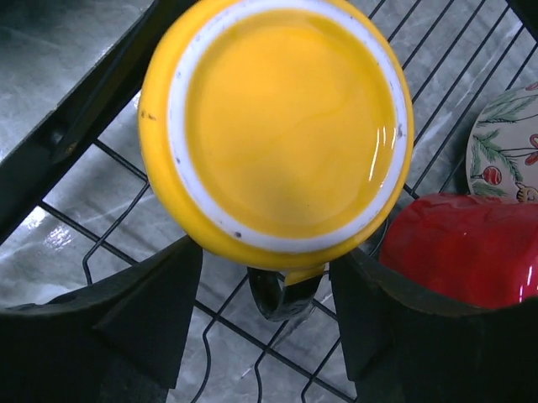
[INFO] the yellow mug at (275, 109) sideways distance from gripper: Right 5 mm
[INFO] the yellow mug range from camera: 89 mm
